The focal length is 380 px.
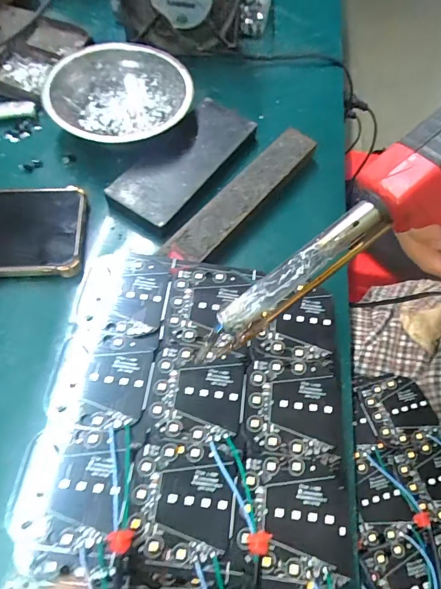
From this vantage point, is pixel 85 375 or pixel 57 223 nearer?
pixel 85 375

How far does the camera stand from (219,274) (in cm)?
24.8

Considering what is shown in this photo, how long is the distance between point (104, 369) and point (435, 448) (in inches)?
10.24

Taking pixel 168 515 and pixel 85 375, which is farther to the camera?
pixel 85 375

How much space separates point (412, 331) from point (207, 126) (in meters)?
0.275

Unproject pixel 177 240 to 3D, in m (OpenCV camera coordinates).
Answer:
(-0.033, -0.041, 0.287)

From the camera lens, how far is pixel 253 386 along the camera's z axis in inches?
8.55

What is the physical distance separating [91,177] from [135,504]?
26.6cm

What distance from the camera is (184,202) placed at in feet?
1.013

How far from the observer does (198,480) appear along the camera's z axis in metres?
0.193

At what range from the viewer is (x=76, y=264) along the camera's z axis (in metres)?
0.277

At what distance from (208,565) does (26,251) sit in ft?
0.766

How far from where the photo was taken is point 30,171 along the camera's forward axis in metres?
0.331

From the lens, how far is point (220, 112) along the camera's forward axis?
35.8 cm

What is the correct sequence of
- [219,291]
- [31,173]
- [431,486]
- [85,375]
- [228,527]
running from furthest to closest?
[31,173] → [431,486] → [219,291] → [85,375] → [228,527]

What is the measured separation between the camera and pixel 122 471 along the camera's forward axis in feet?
0.630

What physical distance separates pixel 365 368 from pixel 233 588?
0.241m

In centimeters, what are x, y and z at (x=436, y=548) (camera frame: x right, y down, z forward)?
(14.9, 17.5, 25.9)

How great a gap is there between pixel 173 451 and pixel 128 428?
27 mm

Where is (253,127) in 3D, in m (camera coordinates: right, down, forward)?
(0.031, -0.158, 0.355)

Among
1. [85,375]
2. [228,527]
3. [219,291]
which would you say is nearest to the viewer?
[228,527]

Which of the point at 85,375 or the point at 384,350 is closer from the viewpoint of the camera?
the point at 85,375

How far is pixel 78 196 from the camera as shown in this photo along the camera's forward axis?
0.991ft
